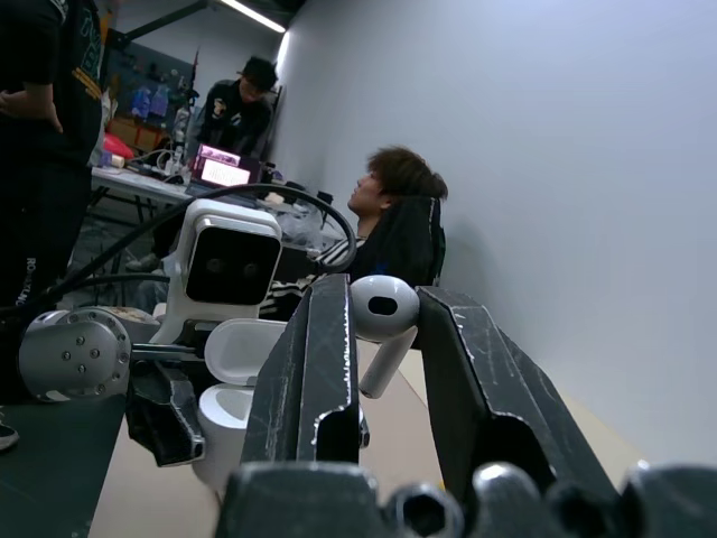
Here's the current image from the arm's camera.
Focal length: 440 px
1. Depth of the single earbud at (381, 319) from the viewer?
10 cm
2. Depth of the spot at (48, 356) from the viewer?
26 cm
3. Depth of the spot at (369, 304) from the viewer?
10 cm
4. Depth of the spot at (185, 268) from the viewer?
21 cm
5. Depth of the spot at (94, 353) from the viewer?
26 cm
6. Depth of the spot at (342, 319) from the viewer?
8 cm
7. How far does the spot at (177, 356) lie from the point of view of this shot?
19 cm
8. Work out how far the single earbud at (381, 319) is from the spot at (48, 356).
25 cm
